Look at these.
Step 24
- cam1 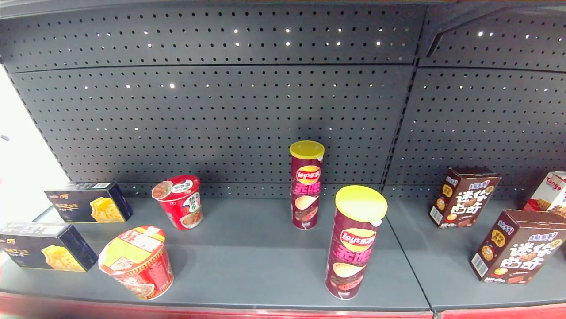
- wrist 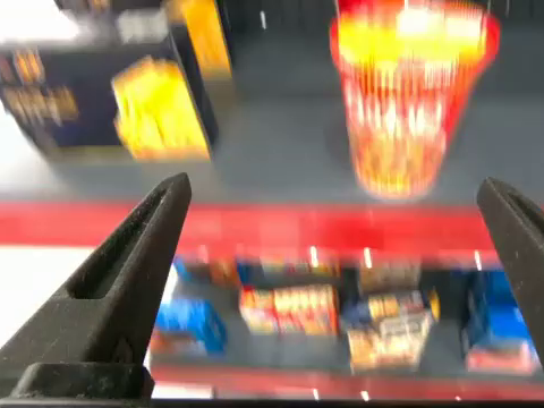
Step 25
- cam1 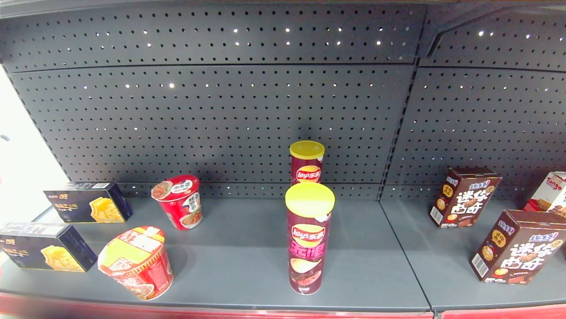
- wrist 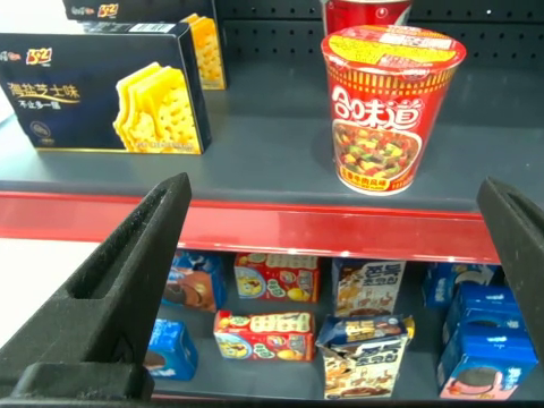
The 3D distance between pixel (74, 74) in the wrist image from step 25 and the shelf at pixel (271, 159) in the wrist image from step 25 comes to 16.7 centimeters.
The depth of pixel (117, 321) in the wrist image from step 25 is 8.0 centimeters.
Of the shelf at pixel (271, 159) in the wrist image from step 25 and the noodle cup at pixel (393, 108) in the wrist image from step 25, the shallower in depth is the noodle cup.
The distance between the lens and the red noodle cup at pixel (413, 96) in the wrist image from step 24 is 19.6 centimeters.
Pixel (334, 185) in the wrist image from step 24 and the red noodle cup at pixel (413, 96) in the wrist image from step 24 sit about 9.6 centimeters from each other.
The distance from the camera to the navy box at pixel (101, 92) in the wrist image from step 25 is 30.9 centimeters.
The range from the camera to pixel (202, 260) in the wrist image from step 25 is 61.8 centimeters.
